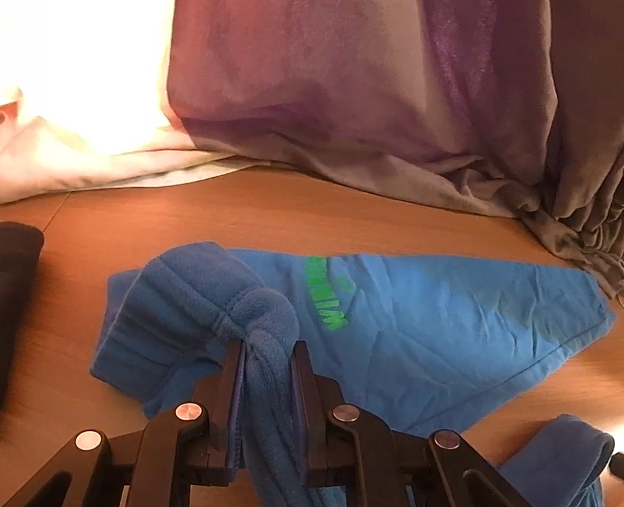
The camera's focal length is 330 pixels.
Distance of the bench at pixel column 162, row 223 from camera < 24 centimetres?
No.

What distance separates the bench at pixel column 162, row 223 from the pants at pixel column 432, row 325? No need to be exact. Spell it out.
Twenty-seven centimetres.

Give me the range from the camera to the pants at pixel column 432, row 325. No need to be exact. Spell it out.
Twenty-seven centimetres.

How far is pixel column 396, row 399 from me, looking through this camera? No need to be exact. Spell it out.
Twenty-two centimetres.

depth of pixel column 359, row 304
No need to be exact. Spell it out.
Twenty-six centimetres.

